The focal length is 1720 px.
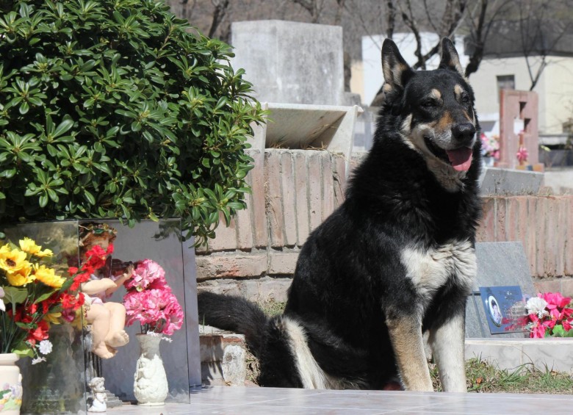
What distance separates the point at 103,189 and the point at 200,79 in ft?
2.71

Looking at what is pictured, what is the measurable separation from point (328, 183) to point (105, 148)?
666 centimetres

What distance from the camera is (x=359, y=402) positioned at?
828cm

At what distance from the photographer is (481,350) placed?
12.1m

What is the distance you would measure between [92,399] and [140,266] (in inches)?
31.5

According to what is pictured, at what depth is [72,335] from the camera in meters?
7.78

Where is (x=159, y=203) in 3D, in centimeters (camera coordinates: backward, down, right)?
(-851, -2, -63)

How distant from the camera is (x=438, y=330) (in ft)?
33.7

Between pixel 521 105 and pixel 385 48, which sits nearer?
pixel 385 48

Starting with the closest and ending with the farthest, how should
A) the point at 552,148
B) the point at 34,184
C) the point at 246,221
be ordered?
the point at 34,184, the point at 246,221, the point at 552,148

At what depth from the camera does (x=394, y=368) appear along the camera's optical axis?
10.8 metres

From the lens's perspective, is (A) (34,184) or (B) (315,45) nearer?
(A) (34,184)

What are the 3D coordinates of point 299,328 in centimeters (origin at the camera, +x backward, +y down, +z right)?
(-1095, 77, 8)

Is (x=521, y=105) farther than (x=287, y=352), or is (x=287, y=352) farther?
(x=521, y=105)

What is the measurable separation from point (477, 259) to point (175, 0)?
38.2 metres

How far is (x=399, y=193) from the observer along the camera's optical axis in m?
10.2

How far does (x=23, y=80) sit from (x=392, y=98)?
12.3 feet

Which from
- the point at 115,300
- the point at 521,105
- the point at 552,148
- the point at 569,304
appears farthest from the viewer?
the point at 552,148

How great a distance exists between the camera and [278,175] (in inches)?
532

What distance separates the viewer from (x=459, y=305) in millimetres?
10219

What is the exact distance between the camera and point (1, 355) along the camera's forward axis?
7.28 m

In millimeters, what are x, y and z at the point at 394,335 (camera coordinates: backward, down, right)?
(-9734, 724, 614)

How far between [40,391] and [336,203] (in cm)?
687
